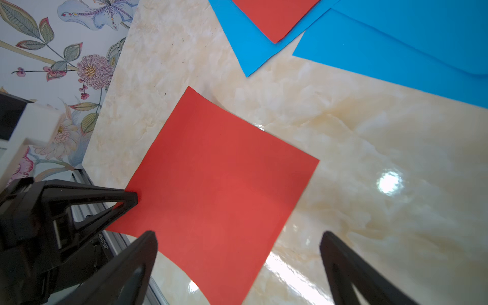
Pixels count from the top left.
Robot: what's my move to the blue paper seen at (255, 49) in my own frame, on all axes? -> right by 19mm, up by 96mm, forward by 196mm
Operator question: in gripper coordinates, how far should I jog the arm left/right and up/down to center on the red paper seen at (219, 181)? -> left by 26mm, down by 42mm
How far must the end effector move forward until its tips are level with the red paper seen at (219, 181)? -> ~110mm
